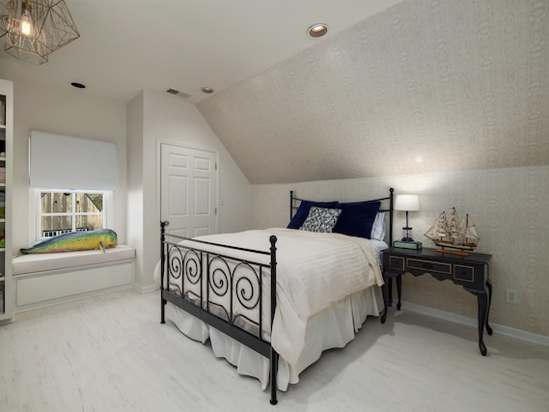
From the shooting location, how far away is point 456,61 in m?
2.06

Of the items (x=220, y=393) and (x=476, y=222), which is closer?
(x=220, y=393)

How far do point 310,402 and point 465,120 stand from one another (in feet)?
8.33

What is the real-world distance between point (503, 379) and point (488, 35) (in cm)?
238

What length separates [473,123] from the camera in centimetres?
234

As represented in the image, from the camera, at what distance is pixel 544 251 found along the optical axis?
230cm

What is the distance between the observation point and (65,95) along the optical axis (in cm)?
358

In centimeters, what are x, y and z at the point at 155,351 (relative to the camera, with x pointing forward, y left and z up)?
(218, 94, -116)

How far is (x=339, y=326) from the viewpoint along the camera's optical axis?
2207 mm

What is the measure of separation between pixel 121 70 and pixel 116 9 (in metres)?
1.09

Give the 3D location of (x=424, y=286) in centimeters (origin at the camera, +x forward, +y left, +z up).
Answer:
(294, -164, -88)

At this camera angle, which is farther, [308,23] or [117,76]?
[117,76]

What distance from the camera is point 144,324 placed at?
8.71 feet

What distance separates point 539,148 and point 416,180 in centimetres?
104

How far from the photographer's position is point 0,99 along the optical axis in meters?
2.74

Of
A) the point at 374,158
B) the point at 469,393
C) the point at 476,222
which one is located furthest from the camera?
the point at 374,158

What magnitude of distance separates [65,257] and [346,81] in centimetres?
368

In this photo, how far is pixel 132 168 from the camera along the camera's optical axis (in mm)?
3868

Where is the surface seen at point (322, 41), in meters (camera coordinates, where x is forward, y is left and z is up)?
(2.44, -0.44, 1.48)

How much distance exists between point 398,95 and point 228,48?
167 centimetres

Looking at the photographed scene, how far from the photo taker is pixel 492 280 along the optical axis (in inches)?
100

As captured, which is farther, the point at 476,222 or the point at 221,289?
the point at 476,222

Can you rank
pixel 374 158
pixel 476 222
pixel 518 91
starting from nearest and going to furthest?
pixel 518 91 → pixel 476 222 → pixel 374 158
